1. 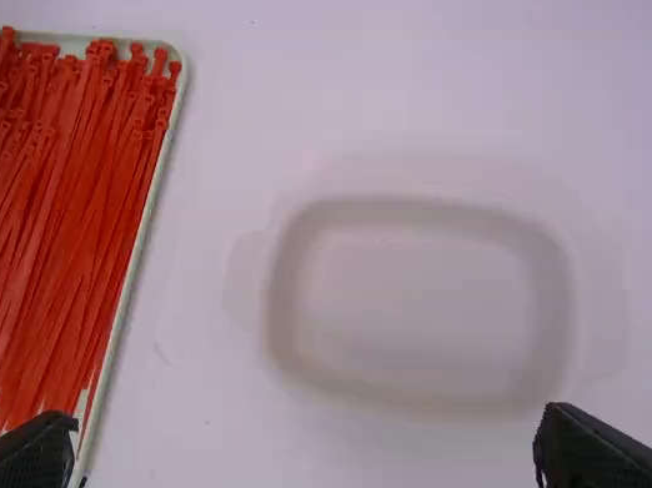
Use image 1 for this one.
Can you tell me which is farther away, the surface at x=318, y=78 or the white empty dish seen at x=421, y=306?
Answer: the surface at x=318, y=78
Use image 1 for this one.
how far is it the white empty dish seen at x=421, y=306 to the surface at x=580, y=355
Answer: around 9.8 cm
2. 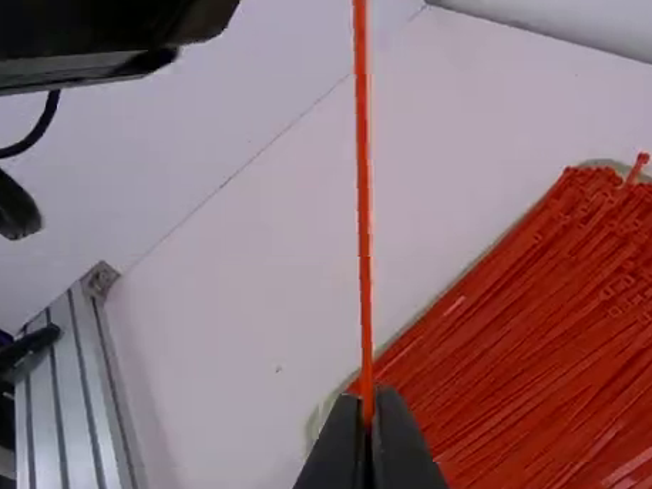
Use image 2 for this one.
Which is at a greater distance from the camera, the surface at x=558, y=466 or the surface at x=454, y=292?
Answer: the surface at x=454, y=292
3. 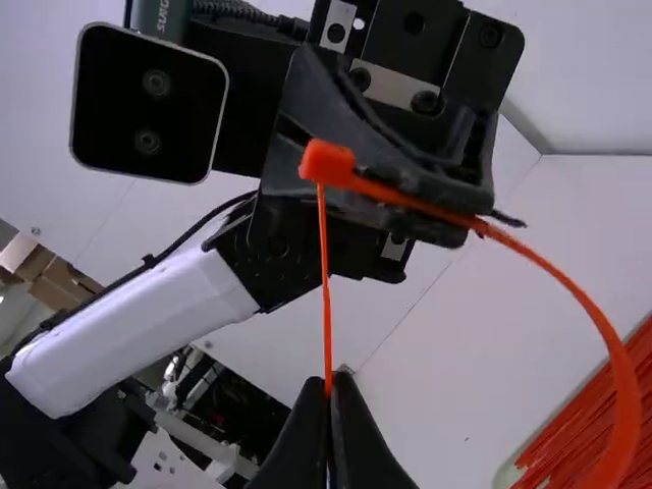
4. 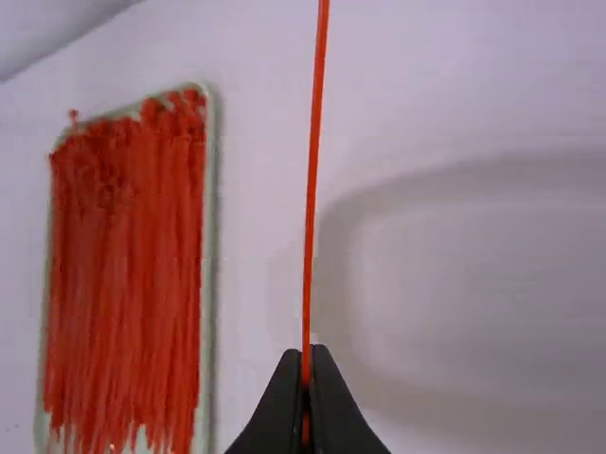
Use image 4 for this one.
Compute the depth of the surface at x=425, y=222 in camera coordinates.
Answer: around 22.4 cm
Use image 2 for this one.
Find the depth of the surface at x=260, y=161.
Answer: around 81.1 cm
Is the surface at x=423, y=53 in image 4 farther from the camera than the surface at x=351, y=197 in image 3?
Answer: yes
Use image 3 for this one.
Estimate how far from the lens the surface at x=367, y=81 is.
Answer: around 11.8 cm
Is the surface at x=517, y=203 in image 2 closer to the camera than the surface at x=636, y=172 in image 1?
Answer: no
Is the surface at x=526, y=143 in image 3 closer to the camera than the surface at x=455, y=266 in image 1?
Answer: no
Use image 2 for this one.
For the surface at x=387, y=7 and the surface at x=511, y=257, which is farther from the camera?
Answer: the surface at x=387, y=7
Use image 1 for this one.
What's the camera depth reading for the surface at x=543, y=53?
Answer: around 37.9 cm
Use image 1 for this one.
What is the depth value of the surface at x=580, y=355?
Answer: around 28.0 cm
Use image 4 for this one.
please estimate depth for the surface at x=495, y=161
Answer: around 21.1 cm
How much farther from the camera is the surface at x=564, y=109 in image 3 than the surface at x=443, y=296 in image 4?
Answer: 48.1 cm
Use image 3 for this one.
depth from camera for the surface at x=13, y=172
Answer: around 71.2 cm
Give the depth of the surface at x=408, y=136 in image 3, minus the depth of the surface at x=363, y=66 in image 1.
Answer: -27.6 cm
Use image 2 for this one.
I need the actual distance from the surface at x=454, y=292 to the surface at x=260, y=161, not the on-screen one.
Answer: around 41.0 cm
